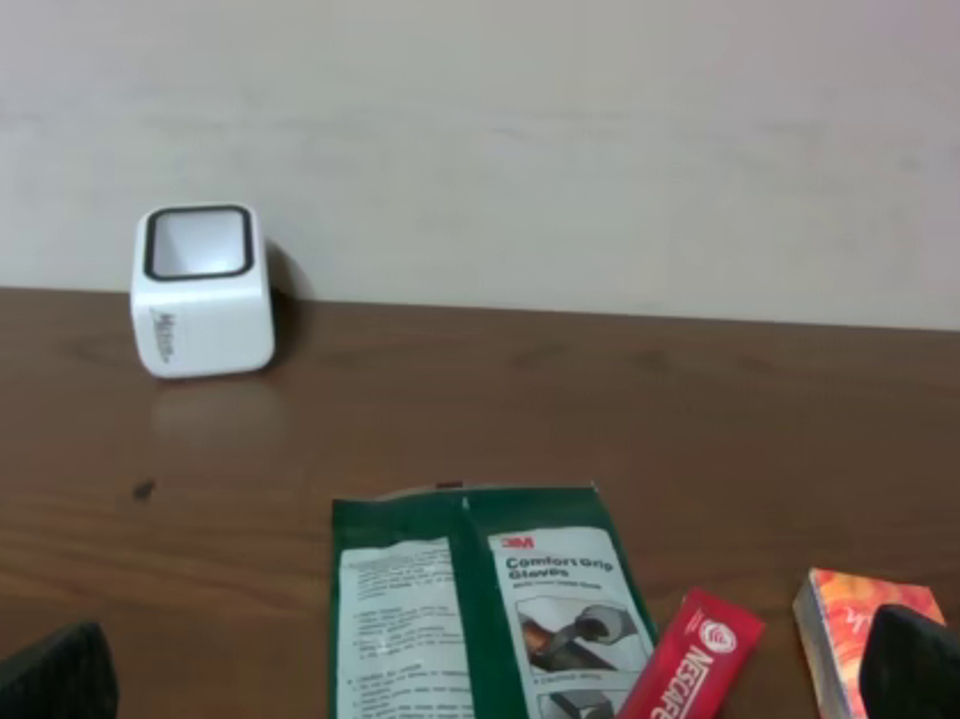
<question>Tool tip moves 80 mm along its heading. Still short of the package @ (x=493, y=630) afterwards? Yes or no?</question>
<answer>Yes</answer>
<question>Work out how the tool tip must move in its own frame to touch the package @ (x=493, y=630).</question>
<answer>Right: 7 mm, down: 136 mm, forward: 165 mm</answer>
